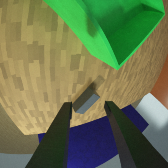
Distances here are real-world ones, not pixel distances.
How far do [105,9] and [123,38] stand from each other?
0.242 ft

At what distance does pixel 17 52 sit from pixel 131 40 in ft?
0.683

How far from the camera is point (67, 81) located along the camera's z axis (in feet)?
0.624

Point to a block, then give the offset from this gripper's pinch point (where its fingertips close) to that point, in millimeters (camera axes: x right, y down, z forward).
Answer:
(85,100), offset (-1, 23, 130)

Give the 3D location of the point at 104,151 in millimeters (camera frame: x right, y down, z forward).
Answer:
(172, 533, 493)

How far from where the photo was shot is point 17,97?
152 millimetres

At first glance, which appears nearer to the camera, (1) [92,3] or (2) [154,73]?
(1) [92,3]

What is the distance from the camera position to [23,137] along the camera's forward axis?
146.6 cm

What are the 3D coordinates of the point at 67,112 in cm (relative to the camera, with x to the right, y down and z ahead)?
(-1.4, 2.4, 6.7)

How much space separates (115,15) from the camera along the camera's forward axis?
13.8 centimetres

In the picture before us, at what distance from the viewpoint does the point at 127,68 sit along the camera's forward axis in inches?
10.59

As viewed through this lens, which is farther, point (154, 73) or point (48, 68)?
point (154, 73)

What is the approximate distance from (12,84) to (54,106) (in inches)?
5.09

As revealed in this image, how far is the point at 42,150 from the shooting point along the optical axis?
1.27 inches

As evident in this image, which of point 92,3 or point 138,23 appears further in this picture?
point 138,23

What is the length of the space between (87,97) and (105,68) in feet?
0.305

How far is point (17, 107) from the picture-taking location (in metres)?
0.165

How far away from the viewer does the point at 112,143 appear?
0.559 m
